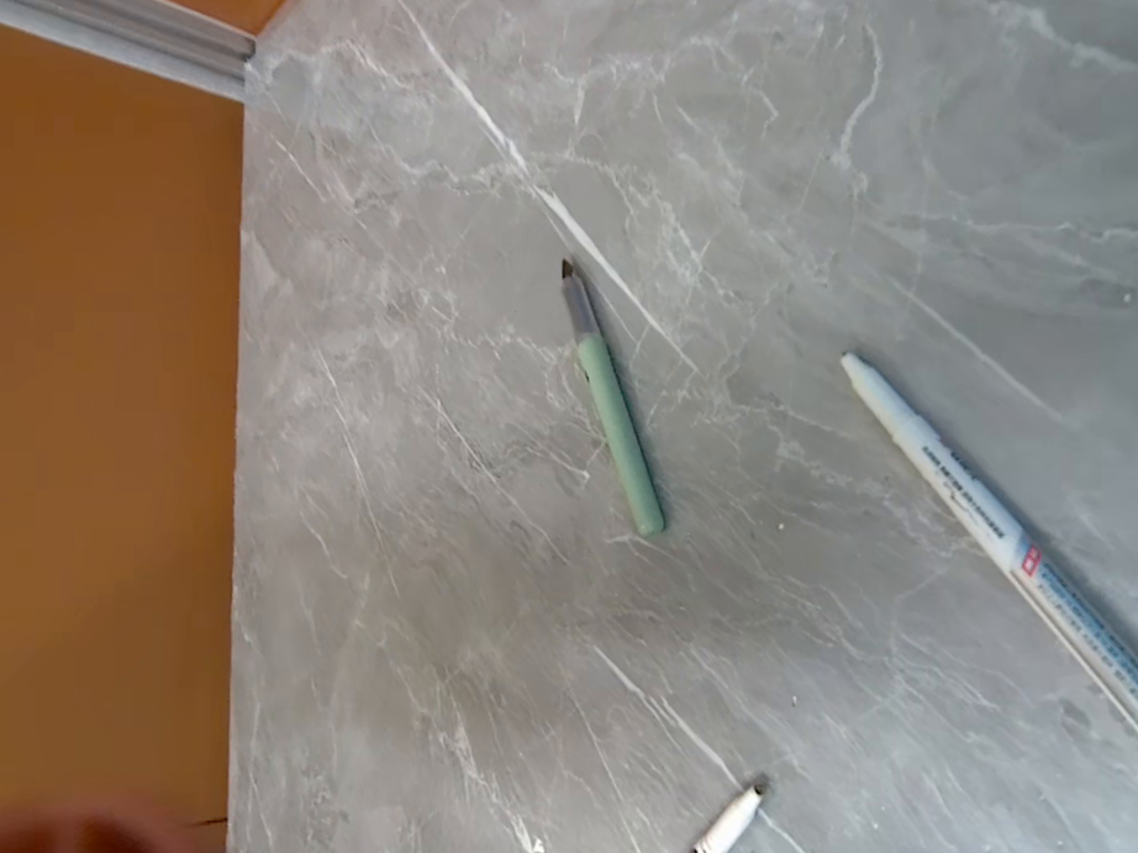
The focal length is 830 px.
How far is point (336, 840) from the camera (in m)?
0.51
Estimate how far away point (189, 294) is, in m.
0.70
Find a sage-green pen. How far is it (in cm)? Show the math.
Position in the image: (598, 369)
Edges: (561, 265), (655, 534)
Apparent span = √((655 - 561)² + (534 - 265)²) = 285 px
Real span ≈ 11.9 cm
Distance from the camera = focal length · real span / apparent span = 830 · 11.9 / 285 = 34.7 cm
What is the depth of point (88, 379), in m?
0.65
